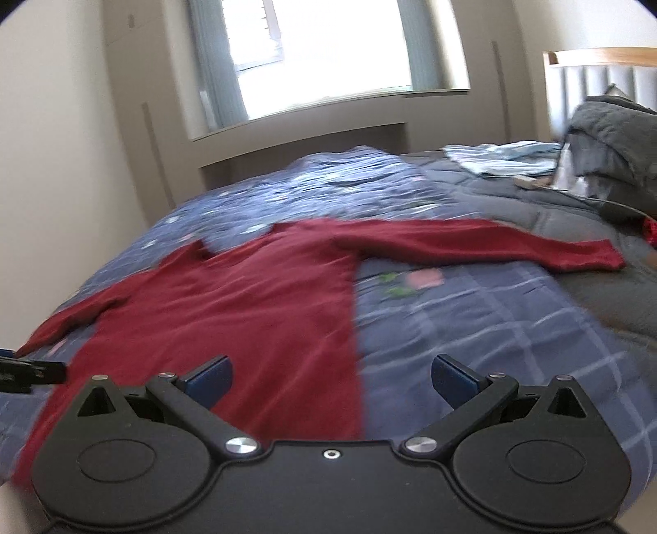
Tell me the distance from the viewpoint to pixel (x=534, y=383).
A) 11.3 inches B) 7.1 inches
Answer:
B
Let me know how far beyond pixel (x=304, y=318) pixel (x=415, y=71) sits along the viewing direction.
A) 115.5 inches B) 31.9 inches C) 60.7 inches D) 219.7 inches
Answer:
C
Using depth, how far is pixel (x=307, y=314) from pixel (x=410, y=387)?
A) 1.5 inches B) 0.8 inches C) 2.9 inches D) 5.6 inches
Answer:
D
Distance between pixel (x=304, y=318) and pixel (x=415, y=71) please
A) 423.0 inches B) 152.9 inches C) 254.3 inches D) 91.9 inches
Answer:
D
